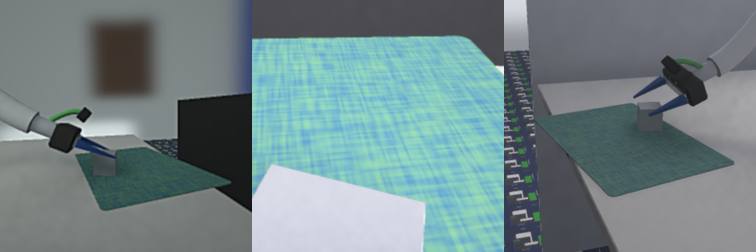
- Find the distance between the point at (291, 24) and the camera.
- 22.1 inches
- Is the point at (502, 230) nearer to the point the photo was taken from than the point at (269, 116)?
- Yep
- Give me the depth of the point at (359, 87).
- 9.5 inches
- Could you work out the distance between the point at (291, 24) and the point at (269, 116)?
- 16.2 inches
- how far is it the point at (502, 230) to the point at (459, 114)
- 3.6 inches
- Is the point at (459, 114) or the point at (401, 178) the nearer one?
- The point at (401, 178)
